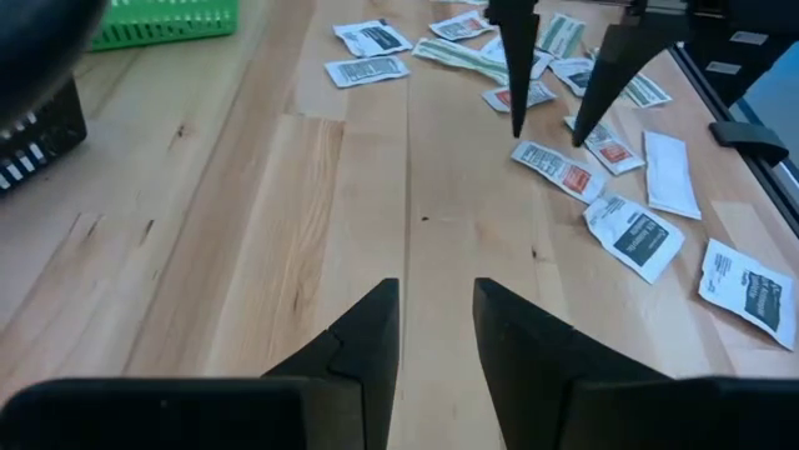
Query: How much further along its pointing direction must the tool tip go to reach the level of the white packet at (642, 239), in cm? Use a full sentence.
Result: The approach depth from the fingertips to the white packet at (642, 239) is about 14.1 cm.
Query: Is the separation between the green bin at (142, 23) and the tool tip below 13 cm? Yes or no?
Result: No
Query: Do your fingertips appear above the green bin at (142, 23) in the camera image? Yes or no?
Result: No.
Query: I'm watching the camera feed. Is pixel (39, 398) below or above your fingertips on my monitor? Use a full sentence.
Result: In the shot, pixel (39, 398) is below the fingertips.
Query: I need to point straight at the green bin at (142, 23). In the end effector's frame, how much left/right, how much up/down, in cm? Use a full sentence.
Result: The alignment correction needed for the green bin at (142, 23) in the gripper's frame is 19.9 cm to the left and 9.6 cm up.
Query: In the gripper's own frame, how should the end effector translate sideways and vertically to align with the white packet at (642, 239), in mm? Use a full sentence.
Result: To line the gripper up with the white packet at (642, 239) in its own frame, it should move 142 mm to the right and 38 mm down.
